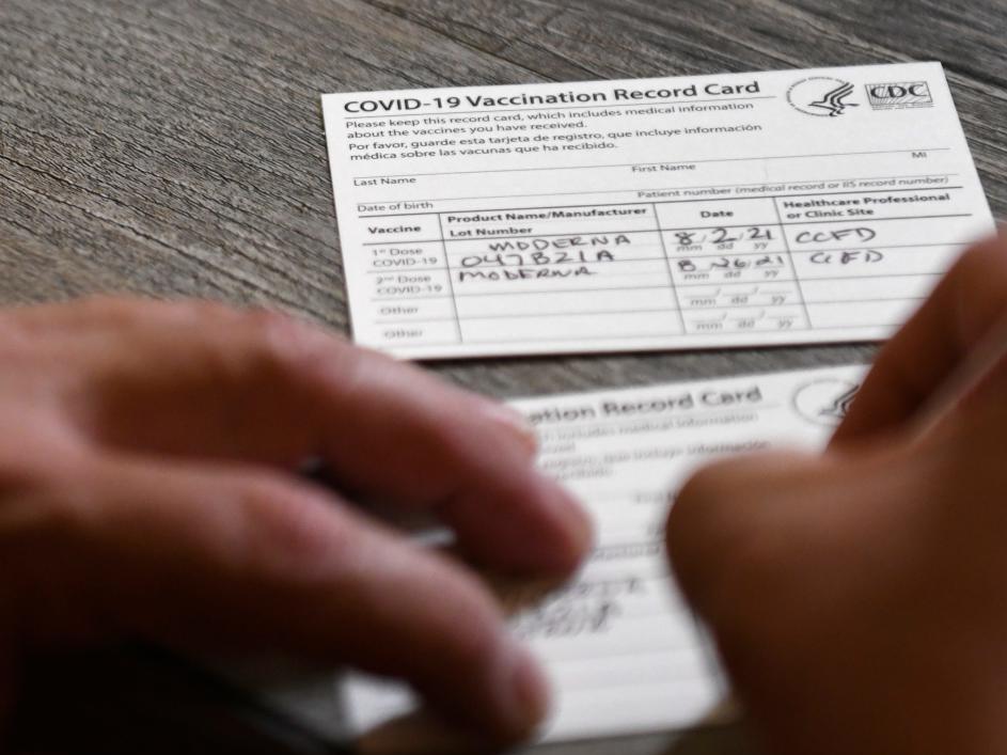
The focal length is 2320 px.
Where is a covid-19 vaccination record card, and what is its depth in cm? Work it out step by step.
Position in the image: (646, 211)
Edge pixels: (339, 222), (980, 190)
Size in the image = sqrt((980 - 339)^2 + (222 - 190)^2) = 642 px
Real size: about 10.8 cm
Depth = focal length * real size / size in the image = 2320 * 10.8 / 642 = 39.0 cm
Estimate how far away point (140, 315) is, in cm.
32.6
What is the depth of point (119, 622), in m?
0.29
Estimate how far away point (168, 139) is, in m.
0.40
